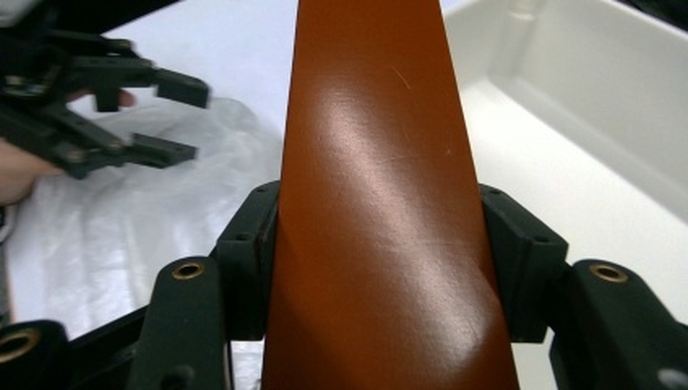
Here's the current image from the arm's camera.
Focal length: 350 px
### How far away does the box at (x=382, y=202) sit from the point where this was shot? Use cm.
8.8

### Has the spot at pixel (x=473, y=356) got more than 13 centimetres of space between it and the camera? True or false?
False

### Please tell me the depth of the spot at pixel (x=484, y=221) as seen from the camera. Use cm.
8.6

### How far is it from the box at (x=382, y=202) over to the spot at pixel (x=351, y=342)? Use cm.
3.3

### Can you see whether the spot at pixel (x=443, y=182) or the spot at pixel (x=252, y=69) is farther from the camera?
spot at pixel (x=252, y=69)

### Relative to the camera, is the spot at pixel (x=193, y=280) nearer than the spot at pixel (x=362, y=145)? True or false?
True

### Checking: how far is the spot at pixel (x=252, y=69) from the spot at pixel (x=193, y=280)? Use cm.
30.8

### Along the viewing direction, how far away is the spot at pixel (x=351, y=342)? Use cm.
7.4

